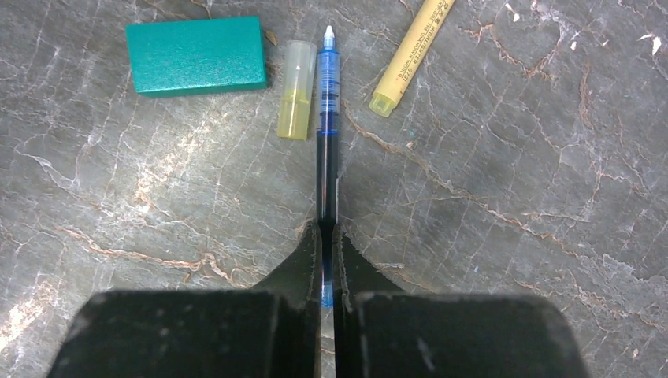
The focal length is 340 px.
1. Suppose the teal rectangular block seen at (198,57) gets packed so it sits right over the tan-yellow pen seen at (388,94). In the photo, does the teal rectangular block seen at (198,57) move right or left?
right
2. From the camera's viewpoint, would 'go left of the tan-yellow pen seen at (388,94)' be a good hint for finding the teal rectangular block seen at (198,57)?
yes
